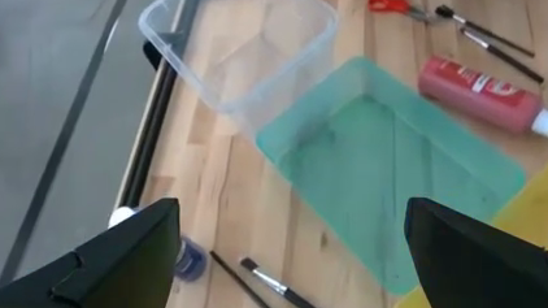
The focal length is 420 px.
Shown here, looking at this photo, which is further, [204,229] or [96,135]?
[96,135]

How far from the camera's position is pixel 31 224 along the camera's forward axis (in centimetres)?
178.5

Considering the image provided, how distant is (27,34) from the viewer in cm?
250.5

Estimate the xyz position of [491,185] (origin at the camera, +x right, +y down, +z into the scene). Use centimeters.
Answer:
(25.0, 3.6, 49.5)

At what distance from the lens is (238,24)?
0.743 m

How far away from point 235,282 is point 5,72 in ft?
8.180

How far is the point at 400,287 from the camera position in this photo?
18.59 inches

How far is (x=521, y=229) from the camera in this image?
46.8 centimetres

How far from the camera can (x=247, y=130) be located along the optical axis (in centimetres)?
54.3

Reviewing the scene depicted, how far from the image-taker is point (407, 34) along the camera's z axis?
25.01 inches

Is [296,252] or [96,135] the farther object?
[96,135]

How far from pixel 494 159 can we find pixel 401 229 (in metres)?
0.127

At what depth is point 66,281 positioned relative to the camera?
0.205ft

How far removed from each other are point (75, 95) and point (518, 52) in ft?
6.734

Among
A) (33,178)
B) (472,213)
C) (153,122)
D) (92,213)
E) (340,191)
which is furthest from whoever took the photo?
(33,178)

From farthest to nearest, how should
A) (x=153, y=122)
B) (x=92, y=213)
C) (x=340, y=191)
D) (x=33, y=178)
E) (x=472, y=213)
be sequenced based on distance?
(x=33, y=178) > (x=92, y=213) > (x=153, y=122) > (x=340, y=191) > (x=472, y=213)

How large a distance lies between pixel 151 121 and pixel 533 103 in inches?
20.75

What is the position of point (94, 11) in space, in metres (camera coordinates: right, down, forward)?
(-1.075, -0.852, 2.428)

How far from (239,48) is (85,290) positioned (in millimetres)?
684

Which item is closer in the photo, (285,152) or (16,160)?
(285,152)

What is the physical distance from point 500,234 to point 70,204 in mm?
1934

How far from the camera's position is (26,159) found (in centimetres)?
198.6

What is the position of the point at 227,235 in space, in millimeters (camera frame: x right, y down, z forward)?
(-62, 108, 557)
